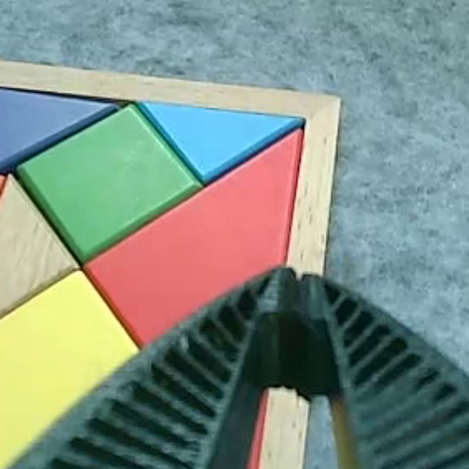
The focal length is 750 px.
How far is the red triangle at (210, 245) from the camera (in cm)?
18.6
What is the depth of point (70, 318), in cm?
17.4
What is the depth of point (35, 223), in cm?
18.7
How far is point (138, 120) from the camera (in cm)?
20.6
